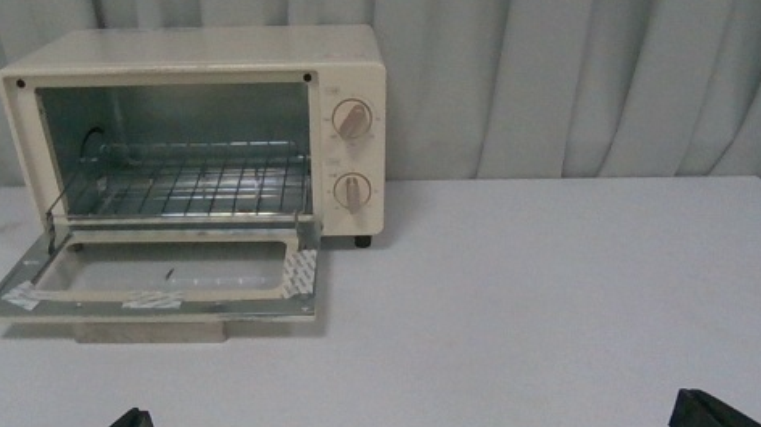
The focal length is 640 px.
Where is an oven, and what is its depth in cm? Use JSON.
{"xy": [195, 160], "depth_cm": 80.0}
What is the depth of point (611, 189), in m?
0.846
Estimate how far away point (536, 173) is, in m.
0.803
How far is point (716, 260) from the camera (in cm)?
68.4
